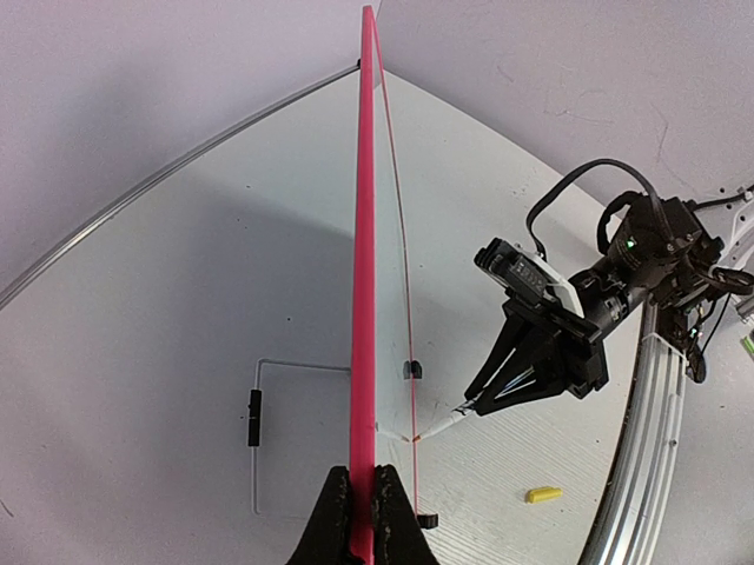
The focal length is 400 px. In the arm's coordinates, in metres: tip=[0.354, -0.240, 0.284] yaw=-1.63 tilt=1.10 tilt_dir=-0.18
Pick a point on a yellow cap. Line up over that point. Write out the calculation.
Yellow cap: at (548, 493)
Spot straight below the gripper: (299, 514)
Offset right in the picture ≈ 0.265 m
Offset up in the picture ≈ 0.011 m
Picture right, in the arm's axes = (cos(yaw), sin(yaw)) = (cos(-1.63), sin(-1.63)) = (-0.059, -0.998)
Picture up, in the arm's axes = (-sin(yaw), cos(yaw)) = (0.998, -0.059)
Move = offset right * picture right + offset up * picture up = 0.265 * (-0.059, -0.998) + 0.011 * (0.998, -0.059) = (-0.005, -0.265) m
New position = tip + move = (0.354, -0.240) + (-0.005, -0.265) = (0.349, -0.505) m
Length of the move = sqrt((-0.005)^2 + (-0.265)^2) = 0.265 m
Lined up already (within 0.02 m)? 0.265 >= 0.02, so no
